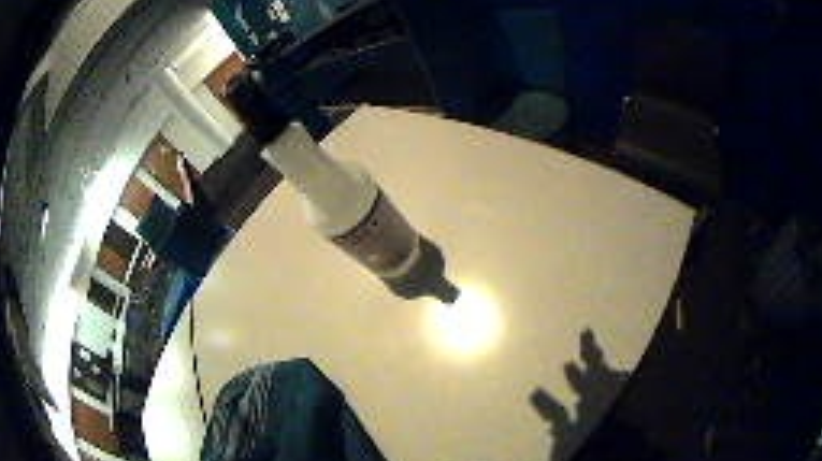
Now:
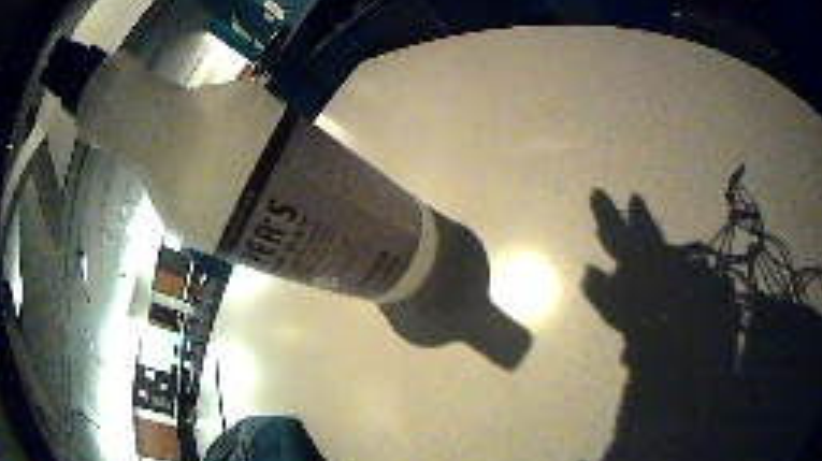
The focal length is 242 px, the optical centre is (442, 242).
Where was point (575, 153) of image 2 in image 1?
[489, 217]
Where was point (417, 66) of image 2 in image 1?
[412, 133]
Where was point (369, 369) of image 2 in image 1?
[372, 315]
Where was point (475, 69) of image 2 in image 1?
[450, 153]
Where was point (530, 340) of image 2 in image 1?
[457, 294]
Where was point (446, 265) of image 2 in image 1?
[422, 262]
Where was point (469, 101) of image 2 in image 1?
[443, 176]
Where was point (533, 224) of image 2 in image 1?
[464, 247]
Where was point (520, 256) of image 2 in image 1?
[457, 260]
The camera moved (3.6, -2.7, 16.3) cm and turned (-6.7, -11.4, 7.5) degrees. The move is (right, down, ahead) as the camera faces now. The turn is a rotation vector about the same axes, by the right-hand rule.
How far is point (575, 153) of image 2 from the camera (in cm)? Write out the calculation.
Same point in image 1: (489, 217)
Lens distortion: too large to triangulate
Depth ≈ 13.2 cm
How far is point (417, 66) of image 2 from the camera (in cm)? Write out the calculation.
Same point in image 1: (412, 133)
Lens distortion: too large to triangulate
Depth ≈ 30.8 cm
